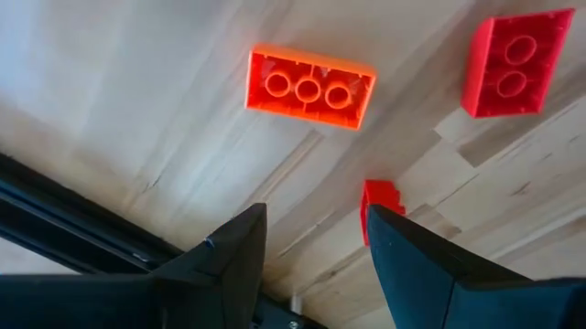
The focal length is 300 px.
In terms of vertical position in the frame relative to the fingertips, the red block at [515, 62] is further up.
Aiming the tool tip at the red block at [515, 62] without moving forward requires 9cm right and 5cm up.
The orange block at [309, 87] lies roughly 8cm from the fingertips.
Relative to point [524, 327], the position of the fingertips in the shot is higher.
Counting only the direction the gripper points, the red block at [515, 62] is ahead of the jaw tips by 5cm.
